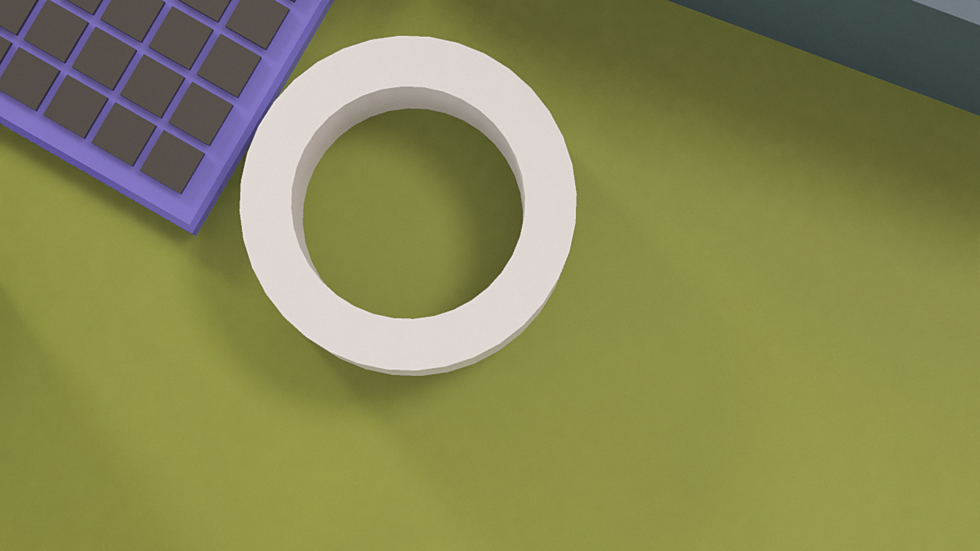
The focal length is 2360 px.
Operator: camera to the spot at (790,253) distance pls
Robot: 81.2 centimetres or so.
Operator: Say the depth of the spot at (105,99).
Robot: Its depth is about 79.9 centimetres.
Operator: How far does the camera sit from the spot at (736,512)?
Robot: I'd say 80.5 centimetres.
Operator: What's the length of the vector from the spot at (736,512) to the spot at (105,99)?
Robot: 25.6 centimetres
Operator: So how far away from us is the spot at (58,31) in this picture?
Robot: Around 80.1 centimetres.
